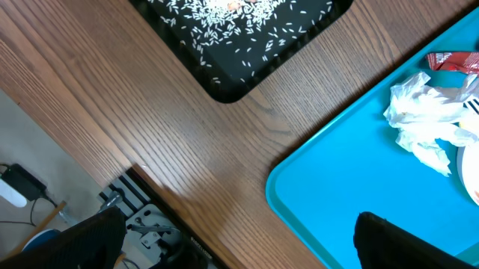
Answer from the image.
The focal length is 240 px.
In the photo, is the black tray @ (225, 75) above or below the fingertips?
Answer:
In the photo, the black tray @ (225, 75) is above the fingertips.
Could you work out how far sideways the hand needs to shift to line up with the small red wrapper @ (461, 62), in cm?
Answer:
Probably 25 centimetres to the right.
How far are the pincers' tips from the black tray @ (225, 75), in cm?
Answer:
That's about 23 centimetres.
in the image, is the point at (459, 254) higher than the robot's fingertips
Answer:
No.
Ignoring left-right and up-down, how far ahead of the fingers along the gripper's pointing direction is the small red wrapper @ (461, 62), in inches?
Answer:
Looks like 8 inches.
